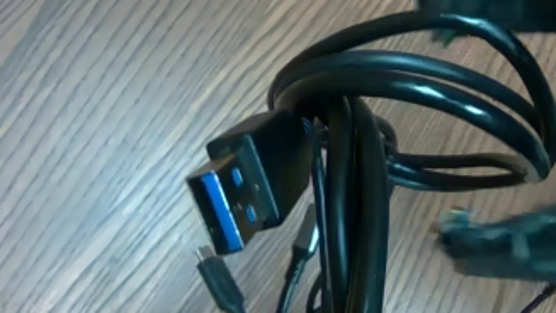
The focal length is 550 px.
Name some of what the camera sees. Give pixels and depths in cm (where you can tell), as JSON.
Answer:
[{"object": "USB plug", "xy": [240, 191], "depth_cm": 10.5}, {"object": "cables", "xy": [356, 250]}, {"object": "table", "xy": [19, 63], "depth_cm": 38.6}]

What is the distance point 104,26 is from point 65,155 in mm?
92

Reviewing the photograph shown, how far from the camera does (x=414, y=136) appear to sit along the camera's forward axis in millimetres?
408

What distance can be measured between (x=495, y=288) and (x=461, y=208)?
67 millimetres

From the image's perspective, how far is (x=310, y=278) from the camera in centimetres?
37.9

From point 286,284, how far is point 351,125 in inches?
11.31

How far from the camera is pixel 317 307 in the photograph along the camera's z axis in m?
0.376

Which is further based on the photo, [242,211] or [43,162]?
[43,162]

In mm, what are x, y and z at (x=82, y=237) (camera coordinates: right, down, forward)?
(-121, 51, 368)

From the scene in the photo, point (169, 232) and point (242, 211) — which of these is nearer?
point (242, 211)

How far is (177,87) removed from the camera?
39.6 centimetres

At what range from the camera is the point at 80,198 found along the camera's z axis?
37.3 centimetres

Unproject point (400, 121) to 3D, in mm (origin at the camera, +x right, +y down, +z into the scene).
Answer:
(93, -26, 411)

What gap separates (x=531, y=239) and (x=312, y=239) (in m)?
0.288

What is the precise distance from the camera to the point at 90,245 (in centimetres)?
36.7

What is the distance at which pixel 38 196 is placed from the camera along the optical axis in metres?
0.370

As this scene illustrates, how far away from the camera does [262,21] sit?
0.414 meters

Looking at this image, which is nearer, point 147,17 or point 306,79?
point 306,79
